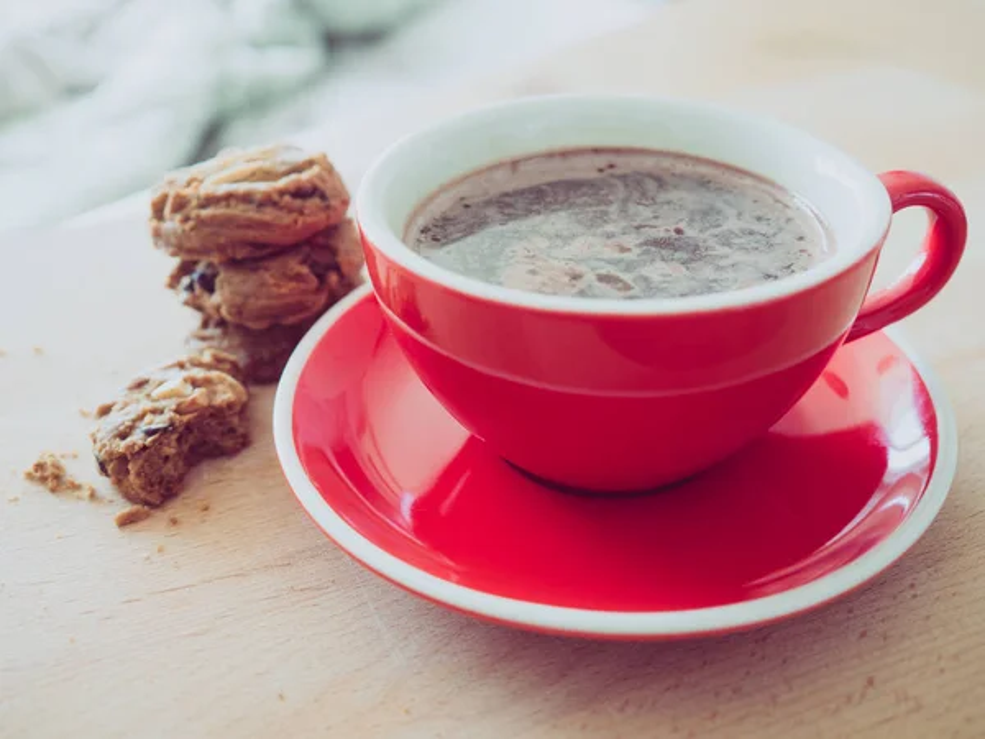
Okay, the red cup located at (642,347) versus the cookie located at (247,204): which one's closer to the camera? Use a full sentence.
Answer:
Between the red cup located at (642,347) and the cookie located at (247,204), the one more in the foreground is the red cup.
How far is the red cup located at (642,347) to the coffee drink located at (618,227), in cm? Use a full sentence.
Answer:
The direct distance between the red cup located at (642,347) and the coffee drink located at (618,227) works out to 6.6 centimeters.
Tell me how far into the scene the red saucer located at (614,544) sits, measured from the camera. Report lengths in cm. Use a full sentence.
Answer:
Seen from the camera, the red saucer located at (614,544) lies at a depth of 33.0 centimeters.
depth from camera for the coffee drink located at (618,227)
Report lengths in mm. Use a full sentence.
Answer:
The range from the camera to the coffee drink located at (618,227) is 362 millimeters.
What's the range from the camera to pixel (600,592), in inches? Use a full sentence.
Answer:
From the lens, pixel (600,592) is about 12.4 inches away.
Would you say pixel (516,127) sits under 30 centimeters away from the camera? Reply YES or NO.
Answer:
NO
